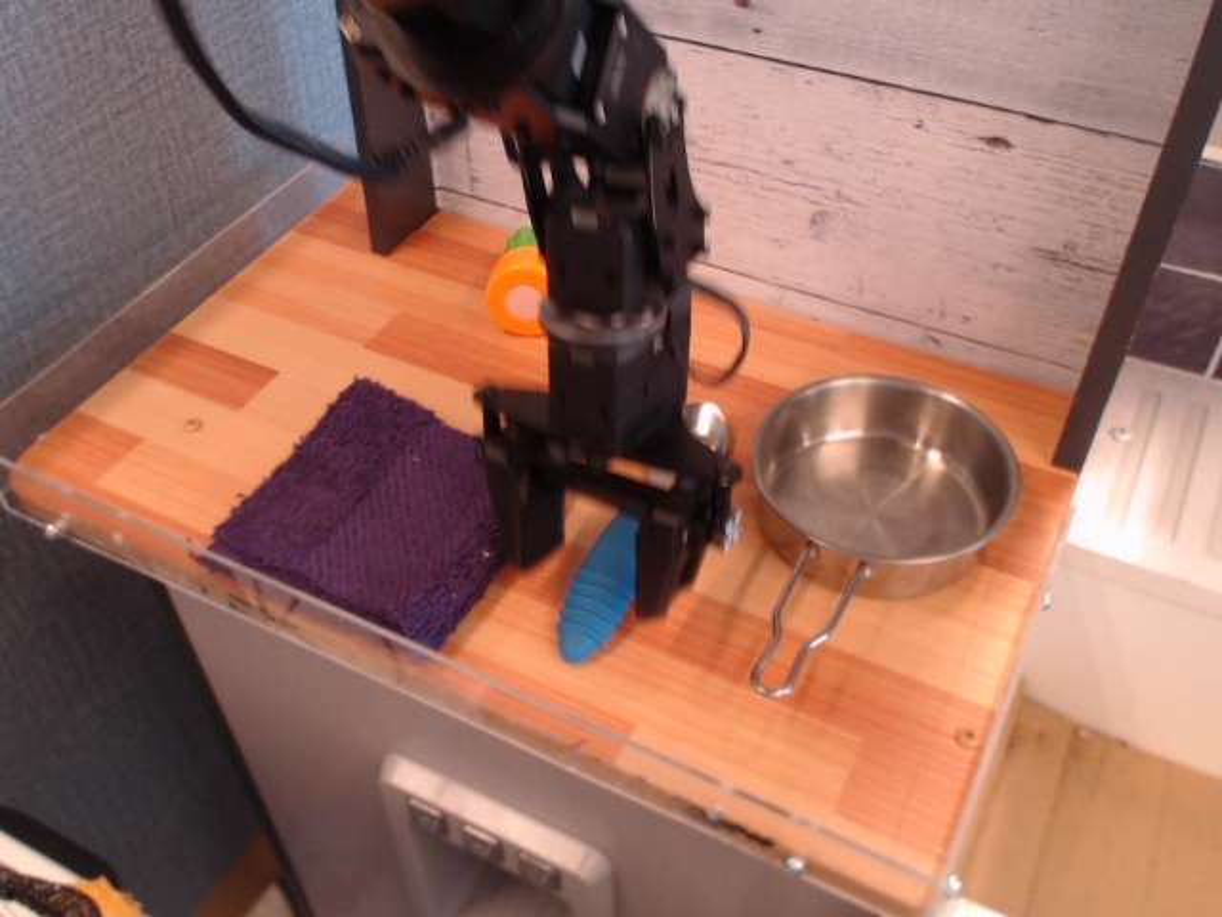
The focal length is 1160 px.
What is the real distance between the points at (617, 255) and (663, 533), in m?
0.093
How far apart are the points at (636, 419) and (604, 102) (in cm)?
11.6
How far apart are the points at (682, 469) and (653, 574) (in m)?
0.042
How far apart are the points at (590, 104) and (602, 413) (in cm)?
11.0
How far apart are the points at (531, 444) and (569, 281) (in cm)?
7.9
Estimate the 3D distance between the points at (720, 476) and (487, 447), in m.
0.088
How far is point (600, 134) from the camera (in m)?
0.294
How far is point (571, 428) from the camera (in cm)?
38.0
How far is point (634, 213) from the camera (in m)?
0.337
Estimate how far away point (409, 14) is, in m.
0.238
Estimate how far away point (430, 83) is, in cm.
25.5
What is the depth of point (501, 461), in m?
0.402
